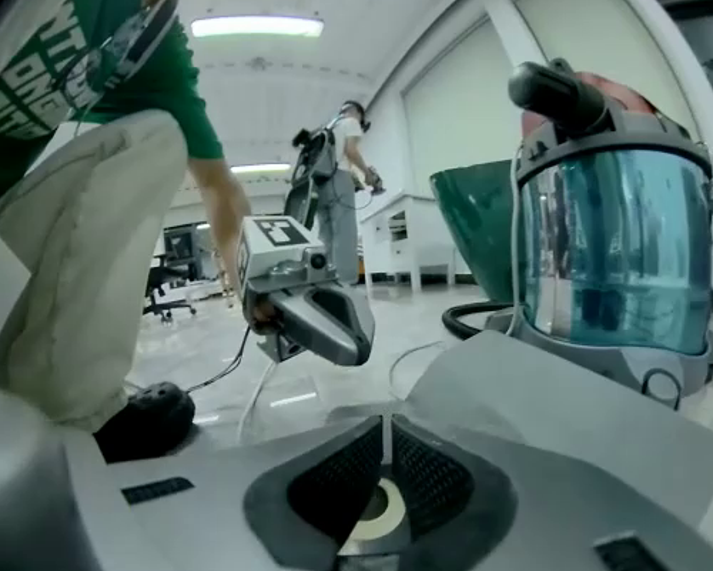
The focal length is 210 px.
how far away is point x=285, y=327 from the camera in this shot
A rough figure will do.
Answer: about 0.20 m
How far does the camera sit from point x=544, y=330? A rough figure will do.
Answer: about 0.21 m
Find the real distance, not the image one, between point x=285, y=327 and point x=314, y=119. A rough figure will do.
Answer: about 4.13 m
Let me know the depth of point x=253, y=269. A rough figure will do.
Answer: about 0.21 m
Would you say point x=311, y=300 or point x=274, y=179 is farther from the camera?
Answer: point x=274, y=179
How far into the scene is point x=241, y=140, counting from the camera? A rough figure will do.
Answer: about 3.40 m
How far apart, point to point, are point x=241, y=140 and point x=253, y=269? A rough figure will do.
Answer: about 4.56 m
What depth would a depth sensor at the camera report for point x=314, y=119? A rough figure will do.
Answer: about 3.18 m
